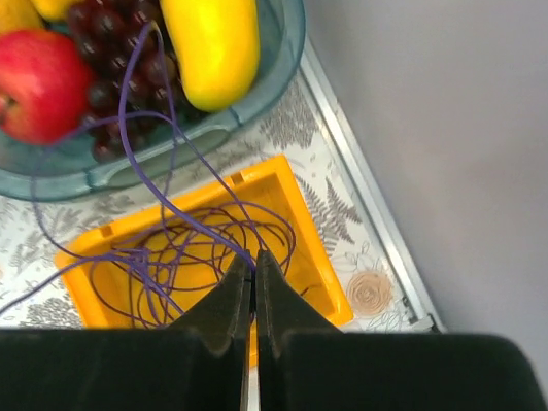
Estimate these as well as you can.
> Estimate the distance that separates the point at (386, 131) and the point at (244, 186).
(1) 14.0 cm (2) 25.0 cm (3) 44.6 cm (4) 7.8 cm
(1) 14.0 cm
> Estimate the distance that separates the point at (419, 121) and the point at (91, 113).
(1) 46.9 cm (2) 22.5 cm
(2) 22.5 cm
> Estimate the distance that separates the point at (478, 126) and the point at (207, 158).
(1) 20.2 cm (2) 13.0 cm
(1) 20.2 cm
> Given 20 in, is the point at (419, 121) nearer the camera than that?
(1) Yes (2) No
(1) Yes
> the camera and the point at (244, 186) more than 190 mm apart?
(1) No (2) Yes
(2) Yes
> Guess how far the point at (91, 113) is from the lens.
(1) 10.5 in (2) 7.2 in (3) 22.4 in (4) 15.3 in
(1) 10.5 in
